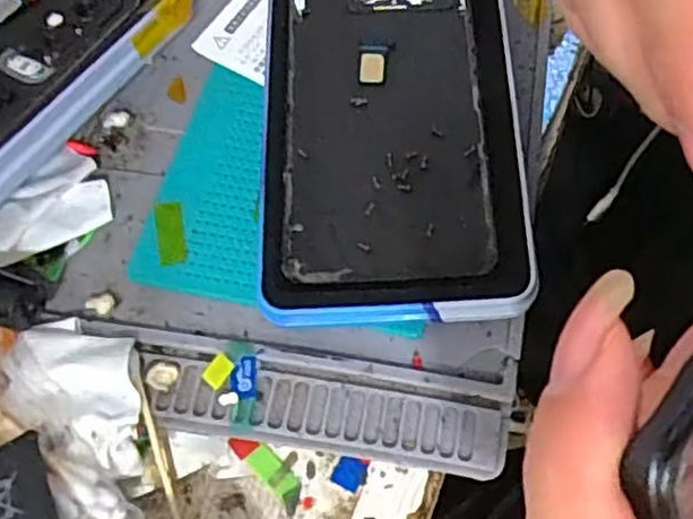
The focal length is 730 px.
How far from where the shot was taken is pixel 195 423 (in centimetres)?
26.0

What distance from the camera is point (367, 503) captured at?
0.253 metres

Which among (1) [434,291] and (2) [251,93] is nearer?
(1) [434,291]

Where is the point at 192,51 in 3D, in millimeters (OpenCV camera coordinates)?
(-64, -88, 310)

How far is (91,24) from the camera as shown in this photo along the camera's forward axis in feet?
0.926

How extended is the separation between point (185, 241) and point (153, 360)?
0.044 metres

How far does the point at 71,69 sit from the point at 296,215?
0.321 ft

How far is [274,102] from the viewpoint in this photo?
29.3cm

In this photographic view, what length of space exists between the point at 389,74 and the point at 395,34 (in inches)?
0.77

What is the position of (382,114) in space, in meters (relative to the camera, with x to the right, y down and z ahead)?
(0.014, -0.057, 0.282)

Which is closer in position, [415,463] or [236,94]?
[415,463]

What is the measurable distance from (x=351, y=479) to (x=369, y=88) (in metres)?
0.145

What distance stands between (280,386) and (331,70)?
0.123m

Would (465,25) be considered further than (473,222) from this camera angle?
Yes

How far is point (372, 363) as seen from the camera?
261 millimetres

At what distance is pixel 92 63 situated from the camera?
27.0cm

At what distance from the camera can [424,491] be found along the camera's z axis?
253mm

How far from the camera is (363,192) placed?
27.0 cm

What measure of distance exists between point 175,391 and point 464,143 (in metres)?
0.136

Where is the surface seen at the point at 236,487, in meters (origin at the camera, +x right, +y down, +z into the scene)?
(-0.036, 0.076, 0.259)

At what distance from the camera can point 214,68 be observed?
0.307 metres
